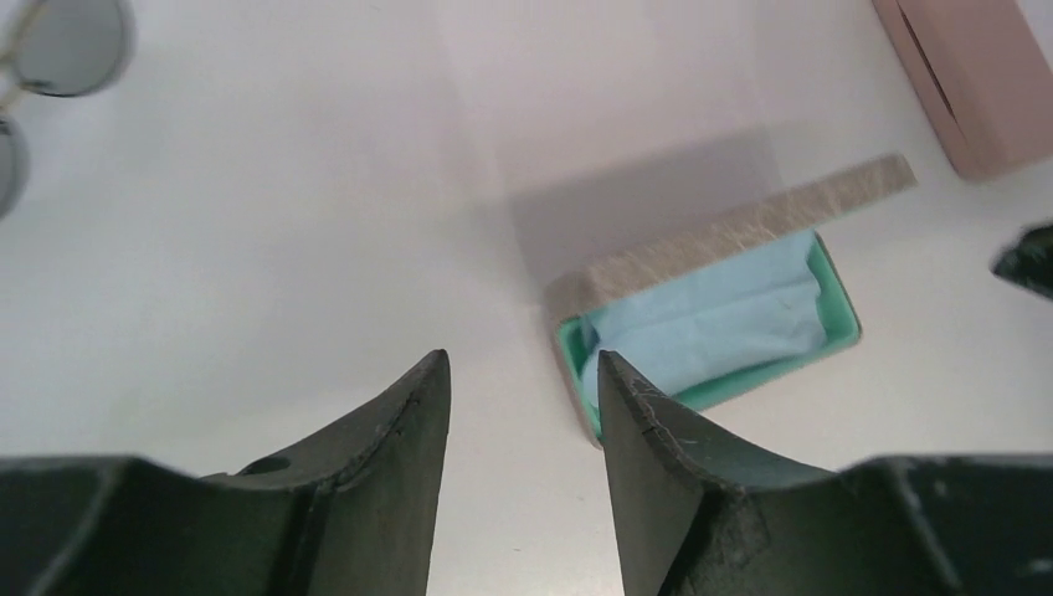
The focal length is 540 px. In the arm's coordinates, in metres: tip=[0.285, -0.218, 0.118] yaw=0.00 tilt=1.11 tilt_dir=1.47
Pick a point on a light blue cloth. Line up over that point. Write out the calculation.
Light blue cloth: pixel (725, 319)
Going straight down, the gripper lands at: (482, 389)
Error right in the picture ≈ 0.130 m
Error up in the picture ≈ 0.037 m
Picture right, in the arm's axes = (cos(yaw), sin(yaw)) = (cos(0.00), sin(0.00)) = (1.000, 0.000)
Picture up, in the arm's axes = (-sin(yaw), cos(yaw)) = (0.000, 1.000)
Move = error right × picture right + error up × picture up = 0.130 × (1.000, 0.000) + 0.037 × (0.000, 1.000) = (0.130, 0.037) m
Target = tip + move = (0.285, -0.218) + (0.130, 0.037) = (0.415, -0.181) m
Distance to move = √(0.130² + 0.037²) = 0.135 m
Lined up before the move (within 0.02 m)? 0.135 ≥ 0.02, so no
